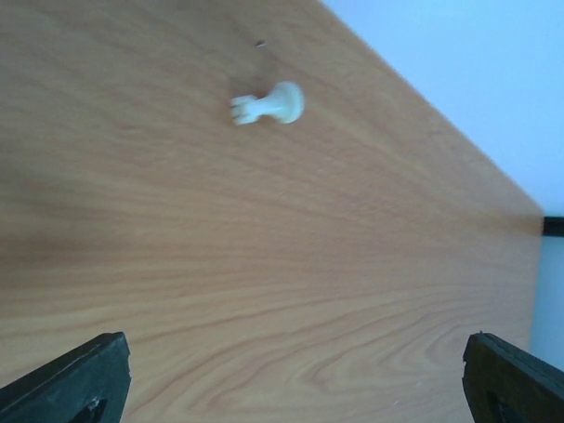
From the current fingertip position, the white pawn at 283,104 is reached by moving 0.01 m to the left, 0.05 m up and 0.09 m forward.
